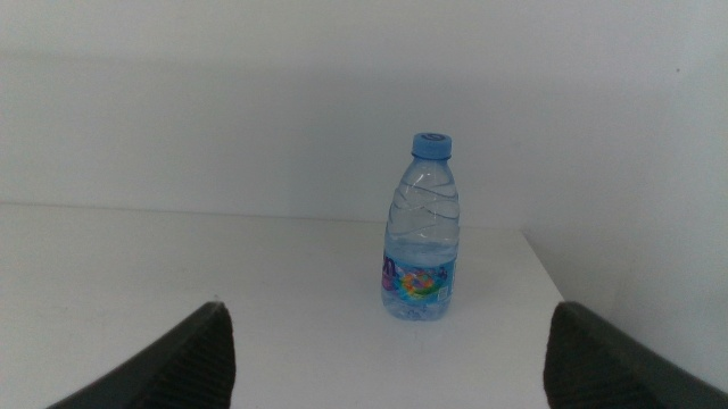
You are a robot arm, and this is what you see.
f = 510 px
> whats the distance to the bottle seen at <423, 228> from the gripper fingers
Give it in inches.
~12.6 inches
